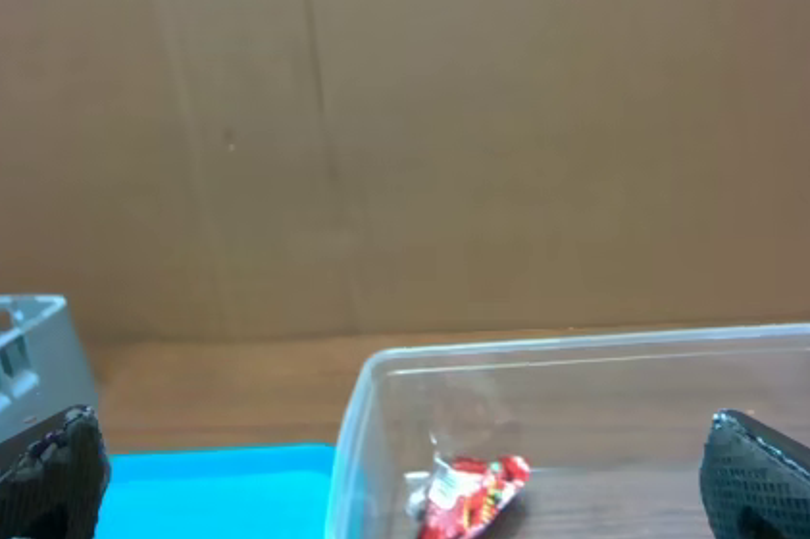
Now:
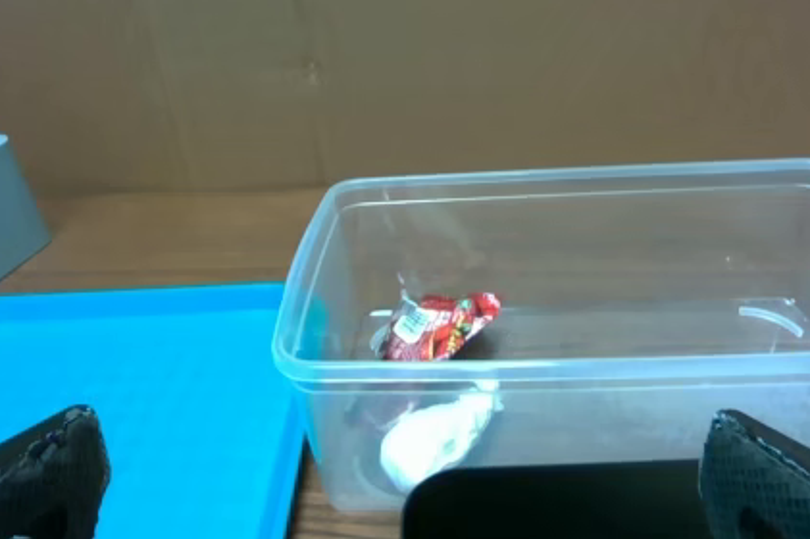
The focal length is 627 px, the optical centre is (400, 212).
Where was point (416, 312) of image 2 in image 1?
[449, 475]
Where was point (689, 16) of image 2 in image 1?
[689, 174]
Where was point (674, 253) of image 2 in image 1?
[693, 412]
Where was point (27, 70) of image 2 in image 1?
[84, 232]
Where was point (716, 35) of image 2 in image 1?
[716, 190]
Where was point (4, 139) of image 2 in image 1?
[62, 301]
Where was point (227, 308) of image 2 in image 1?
[269, 470]
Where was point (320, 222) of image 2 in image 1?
[360, 398]
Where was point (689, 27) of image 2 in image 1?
[690, 184]
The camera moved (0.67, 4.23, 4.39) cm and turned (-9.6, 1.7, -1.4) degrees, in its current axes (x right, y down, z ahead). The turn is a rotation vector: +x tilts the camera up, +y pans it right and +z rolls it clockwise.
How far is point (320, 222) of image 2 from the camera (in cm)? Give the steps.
In image 1: (360, 398)
Lens distortion: small
Without the rotation = (360, 398) rotated by (9.6, -1.7, 1.4) degrees = (340, 287)
Disparity in y = 287 − 222 = 65 px
Pixels from centre = 287 − 212 = 75 px
Depth = (focal length × move down − pixels from centre × move ahead) / disparity = (627 × 4.23 − 75 × 4.39) / 65 = (2652.21 − 329.25) / 65 = 2322.96 / 65 = 35.7 cm
